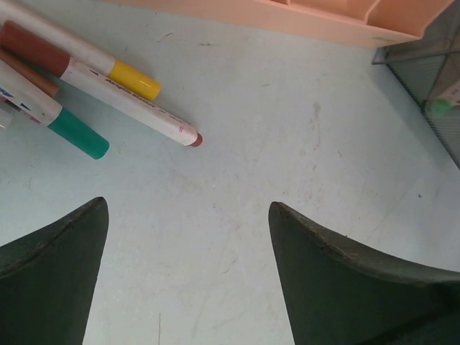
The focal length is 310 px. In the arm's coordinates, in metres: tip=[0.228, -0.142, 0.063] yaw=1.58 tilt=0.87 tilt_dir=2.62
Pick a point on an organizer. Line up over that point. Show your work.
Organizer: at (362, 23)
Where the gripper would land: (141, 189)
Error right in the picture ≈ 0.155 m
Error up in the picture ≈ 0.112 m
Picture right, in the arm's axes = (cos(yaw), sin(yaw)) = (cos(1.58), sin(1.58)) = (-0.009, 1.000)
Picture up, in the arm's axes = (-sin(yaw), cos(yaw)) = (-1.000, -0.009)
Move = error right · picture right + error up · picture up = 0.155 · (-0.009, 1.000) + 0.112 · (-1.000, -0.009) = (-0.113, 0.154) m
Goal = tip + move = (0.228, -0.142) + (-0.113, 0.154) = (0.115, 0.012) m
Distance to move = √((-0.113)² + 0.154²) = 0.191 m
Lined up already (within 0.02 m)? 0.191 ≥ 0.02, so no
